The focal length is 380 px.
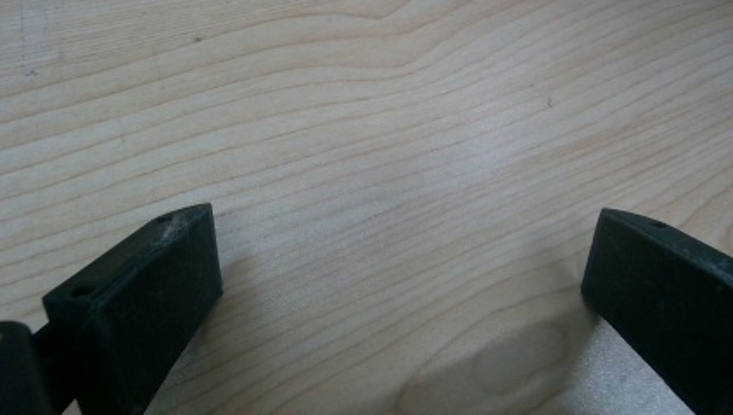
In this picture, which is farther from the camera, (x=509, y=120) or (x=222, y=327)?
(x=509, y=120)

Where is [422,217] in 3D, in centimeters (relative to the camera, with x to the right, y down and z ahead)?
(1.6, 0.3, 10.5)

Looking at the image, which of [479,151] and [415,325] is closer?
[415,325]

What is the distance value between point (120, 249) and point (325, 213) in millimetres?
51

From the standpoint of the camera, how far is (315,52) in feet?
0.429

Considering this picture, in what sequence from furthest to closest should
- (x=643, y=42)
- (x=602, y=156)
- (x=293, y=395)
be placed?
(x=643, y=42) > (x=602, y=156) > (x=293, y=395)

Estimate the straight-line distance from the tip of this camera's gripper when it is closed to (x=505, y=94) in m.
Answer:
0.059

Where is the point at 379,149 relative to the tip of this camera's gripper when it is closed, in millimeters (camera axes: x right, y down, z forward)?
(-6, -25, 1)

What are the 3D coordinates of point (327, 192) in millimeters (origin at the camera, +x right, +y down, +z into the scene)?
(-11, -4, 108)

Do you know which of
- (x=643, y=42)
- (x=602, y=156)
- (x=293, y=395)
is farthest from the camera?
(x=643, y=42)

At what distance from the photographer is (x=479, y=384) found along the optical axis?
0.087m

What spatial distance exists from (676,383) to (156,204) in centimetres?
12.4

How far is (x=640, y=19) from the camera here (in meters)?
0.139

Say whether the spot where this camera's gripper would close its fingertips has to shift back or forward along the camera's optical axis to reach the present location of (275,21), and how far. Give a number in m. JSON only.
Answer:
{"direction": "forward", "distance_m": 0.024}

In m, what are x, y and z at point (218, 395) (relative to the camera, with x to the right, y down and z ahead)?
(-0.034, 0.043, 0.086)

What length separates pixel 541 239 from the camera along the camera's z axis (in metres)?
0.102

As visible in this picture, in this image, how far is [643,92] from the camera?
12.5 cm

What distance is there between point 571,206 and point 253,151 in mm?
95

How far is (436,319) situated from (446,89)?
7.4cm

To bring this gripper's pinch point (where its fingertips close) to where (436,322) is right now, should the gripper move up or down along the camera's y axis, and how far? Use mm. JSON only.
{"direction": "down", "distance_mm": 21}

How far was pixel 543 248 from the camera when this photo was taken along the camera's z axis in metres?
0.101

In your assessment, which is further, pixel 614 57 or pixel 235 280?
pixel 614 57

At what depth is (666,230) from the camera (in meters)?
0.068

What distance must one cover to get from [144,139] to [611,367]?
14.3cm

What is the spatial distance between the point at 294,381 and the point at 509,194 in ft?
0.249

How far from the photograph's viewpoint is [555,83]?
4.95 inches

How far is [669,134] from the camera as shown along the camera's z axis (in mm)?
118
